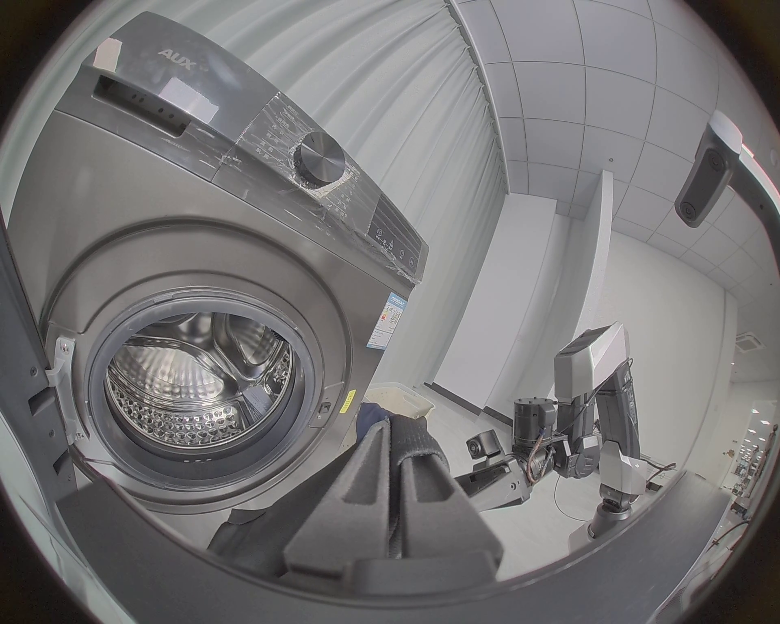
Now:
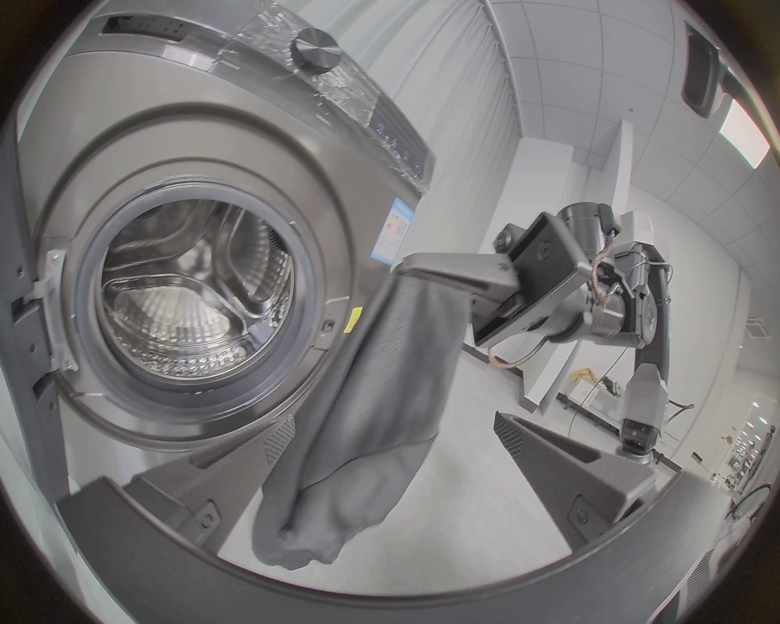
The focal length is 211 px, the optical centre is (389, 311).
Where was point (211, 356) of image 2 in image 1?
[204, 415]
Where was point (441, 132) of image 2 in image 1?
[433, 196]
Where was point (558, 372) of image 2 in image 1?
hidden
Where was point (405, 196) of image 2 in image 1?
[399, 289]
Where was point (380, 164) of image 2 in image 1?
[377, 266]
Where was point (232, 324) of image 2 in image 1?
[227, 385]
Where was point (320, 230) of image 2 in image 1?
[320, 329]
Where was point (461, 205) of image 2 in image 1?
[450, 264]
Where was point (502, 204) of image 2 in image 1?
[489, 258]
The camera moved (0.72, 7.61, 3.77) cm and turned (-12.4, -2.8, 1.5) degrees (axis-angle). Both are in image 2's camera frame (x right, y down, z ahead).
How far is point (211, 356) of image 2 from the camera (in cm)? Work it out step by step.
Same point in image 1: (204, 415)
Lens distortion: too large to triangulate
Depth ≈ 43.2 cm
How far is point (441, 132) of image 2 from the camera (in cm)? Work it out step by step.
Same point in image 1: (433, 196)
Lens distortion: too large to triangulate
Depth ≈ 101.6 cm
